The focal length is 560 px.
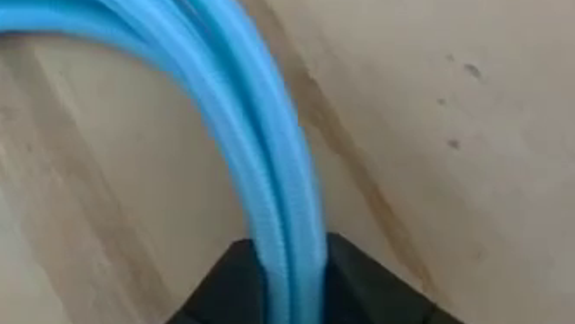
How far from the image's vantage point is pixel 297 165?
0.090 metres

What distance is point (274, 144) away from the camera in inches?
3.55

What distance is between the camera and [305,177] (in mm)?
91

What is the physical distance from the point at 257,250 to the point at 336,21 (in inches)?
1.82

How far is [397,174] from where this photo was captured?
0.111 metres

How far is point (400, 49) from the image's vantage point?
0.356ft

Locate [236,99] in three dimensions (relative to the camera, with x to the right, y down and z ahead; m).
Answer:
(-0.008, -0.010, 0.090)

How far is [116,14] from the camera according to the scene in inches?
3.81

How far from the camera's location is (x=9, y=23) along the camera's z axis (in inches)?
3.84

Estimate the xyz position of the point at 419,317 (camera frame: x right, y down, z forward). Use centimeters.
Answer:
(1.6, 2.0, 7.2)

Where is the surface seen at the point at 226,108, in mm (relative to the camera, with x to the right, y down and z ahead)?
(-10, -8, 89)

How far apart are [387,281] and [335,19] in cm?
5.0

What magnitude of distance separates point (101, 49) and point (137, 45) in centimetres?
1.3

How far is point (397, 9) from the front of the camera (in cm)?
10.8

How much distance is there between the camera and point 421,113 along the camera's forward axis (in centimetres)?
11.0
